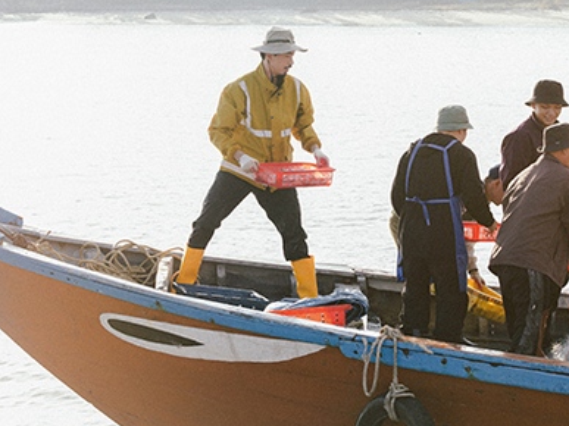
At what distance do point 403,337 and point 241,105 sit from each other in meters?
3.29

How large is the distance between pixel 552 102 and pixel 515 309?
1585mm

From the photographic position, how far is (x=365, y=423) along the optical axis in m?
10.7

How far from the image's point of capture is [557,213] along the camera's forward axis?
10785 mm

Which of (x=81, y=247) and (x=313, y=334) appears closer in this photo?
(x=313, y=334)

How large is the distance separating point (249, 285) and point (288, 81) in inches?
74.3

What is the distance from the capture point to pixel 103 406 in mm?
13986

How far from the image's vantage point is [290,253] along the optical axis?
13668 millimetres

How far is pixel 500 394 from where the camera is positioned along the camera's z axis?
10119 millimetres

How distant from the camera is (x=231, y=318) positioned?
449 inches

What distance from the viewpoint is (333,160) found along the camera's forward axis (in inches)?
1646

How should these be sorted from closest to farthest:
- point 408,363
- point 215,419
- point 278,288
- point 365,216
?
1. point 408,363
2. point 215,419
3. point 278,288
4. point 365,216

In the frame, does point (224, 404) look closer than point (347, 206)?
Yes

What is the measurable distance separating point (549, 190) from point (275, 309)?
2302mm

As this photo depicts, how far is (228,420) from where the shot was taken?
1223 cm

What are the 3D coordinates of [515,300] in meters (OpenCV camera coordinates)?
(1.09, 0.41, 11.04)

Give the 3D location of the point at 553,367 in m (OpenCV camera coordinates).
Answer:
(1.12, 0.64, 9.75)

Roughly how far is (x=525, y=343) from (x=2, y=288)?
4.57 metres

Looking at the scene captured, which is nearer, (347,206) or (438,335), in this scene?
(438,335)

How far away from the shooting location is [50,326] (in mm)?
13950

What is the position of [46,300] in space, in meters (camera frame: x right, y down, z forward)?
(-1.40, 0.51, 13.75)

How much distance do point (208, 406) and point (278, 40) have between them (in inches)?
88.8

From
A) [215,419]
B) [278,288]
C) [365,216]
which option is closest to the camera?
[215,419]
